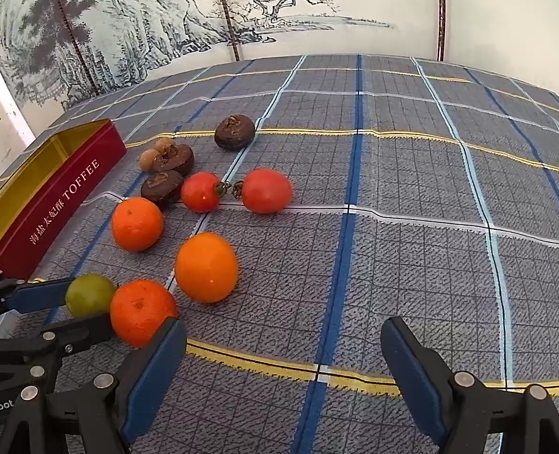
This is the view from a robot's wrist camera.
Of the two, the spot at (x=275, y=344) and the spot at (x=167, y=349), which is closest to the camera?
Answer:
spot at (x=167, y=349)
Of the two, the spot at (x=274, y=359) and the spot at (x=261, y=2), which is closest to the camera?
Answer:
spot at (x=274, y=359)
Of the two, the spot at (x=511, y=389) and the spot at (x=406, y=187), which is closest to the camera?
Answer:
spot at (x=511, y=389)
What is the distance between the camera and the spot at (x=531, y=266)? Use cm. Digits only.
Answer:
13.9
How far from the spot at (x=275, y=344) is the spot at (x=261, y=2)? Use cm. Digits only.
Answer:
70.1
